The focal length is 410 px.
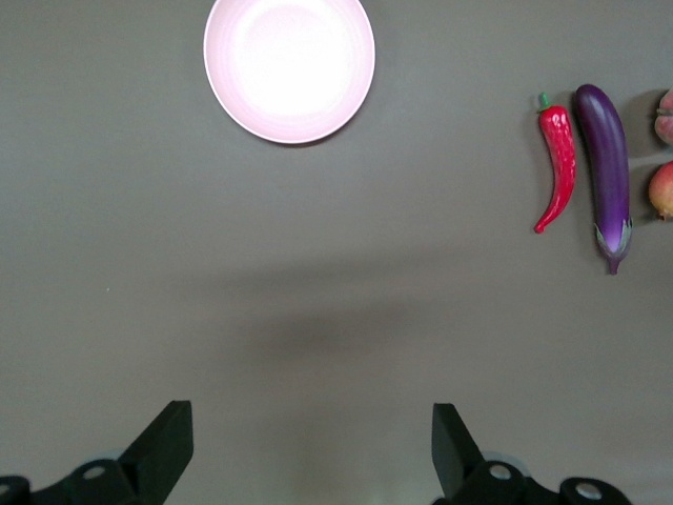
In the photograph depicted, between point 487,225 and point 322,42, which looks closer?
point 322,42

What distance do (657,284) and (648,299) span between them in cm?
2.4

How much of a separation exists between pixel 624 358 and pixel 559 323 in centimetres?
11.6

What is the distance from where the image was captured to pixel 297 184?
52.2 centimetres

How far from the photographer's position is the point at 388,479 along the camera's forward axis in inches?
24.15

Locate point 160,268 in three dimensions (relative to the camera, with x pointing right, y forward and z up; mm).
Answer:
(-237, 537, -15)

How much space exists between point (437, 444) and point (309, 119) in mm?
432

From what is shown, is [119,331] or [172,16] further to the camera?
[119,331]

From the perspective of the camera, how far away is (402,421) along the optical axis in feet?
1.950

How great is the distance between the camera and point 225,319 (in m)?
0.554

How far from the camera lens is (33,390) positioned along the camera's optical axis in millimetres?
565

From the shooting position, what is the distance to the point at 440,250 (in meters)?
0.546

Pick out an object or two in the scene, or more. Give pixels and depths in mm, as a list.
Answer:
- pink plate (289, 68): 488 mm

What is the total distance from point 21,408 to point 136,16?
547 mm

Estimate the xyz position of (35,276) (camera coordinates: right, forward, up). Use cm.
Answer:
(-40.2, 53.3, -2.5)

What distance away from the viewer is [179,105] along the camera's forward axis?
498 millimetres

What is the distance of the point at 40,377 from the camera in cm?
56.1

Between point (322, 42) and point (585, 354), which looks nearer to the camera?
point (322, 42)
